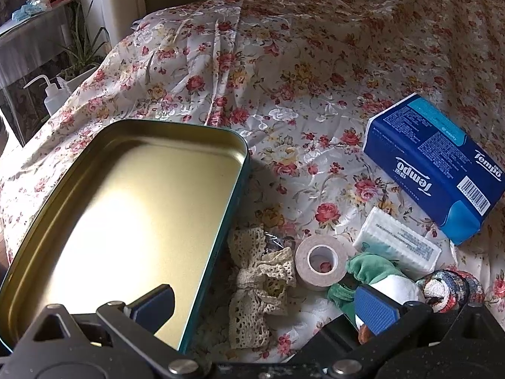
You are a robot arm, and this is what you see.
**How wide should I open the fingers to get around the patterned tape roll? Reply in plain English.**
Looks like 1.7 inches.

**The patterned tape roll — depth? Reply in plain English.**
Maybe 9.6 inches.

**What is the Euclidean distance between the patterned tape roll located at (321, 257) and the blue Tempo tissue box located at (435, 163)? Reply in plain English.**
5.7 inches

